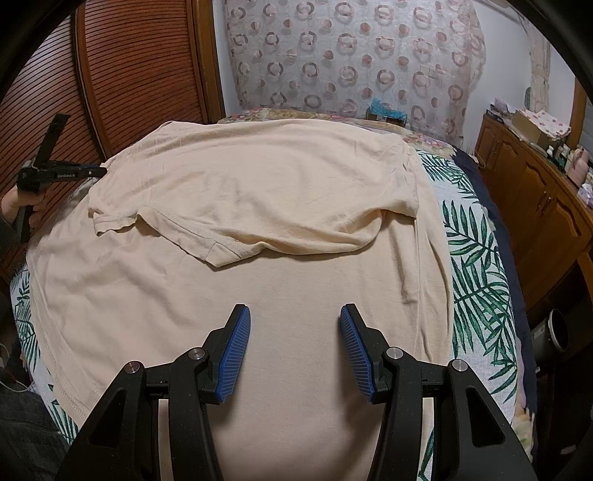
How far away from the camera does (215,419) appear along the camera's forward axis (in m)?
0.10

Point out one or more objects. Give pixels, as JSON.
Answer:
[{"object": "low wooden cabinet", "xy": [533, 192]}]

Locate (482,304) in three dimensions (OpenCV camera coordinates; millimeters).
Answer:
(138, 39, 126)

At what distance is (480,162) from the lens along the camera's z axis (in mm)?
1346

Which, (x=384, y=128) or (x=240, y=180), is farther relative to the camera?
(x=384, y=128)

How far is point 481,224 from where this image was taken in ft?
0.58

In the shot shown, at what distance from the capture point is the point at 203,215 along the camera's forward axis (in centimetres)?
19.7

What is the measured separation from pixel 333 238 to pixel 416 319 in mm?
80

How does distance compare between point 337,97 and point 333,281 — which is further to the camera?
point 337,97

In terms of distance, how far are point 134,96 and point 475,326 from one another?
4.023 feet

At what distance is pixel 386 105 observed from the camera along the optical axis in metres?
1.51

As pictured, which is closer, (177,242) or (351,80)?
(177,242)

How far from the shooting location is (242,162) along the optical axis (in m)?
0.26

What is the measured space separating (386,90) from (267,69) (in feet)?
3.41

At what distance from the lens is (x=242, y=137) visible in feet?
0.98

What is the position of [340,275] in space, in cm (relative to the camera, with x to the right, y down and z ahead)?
(2.9, 1.6, 15.3)

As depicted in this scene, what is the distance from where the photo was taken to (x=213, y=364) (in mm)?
74

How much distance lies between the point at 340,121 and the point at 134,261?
1.32 m
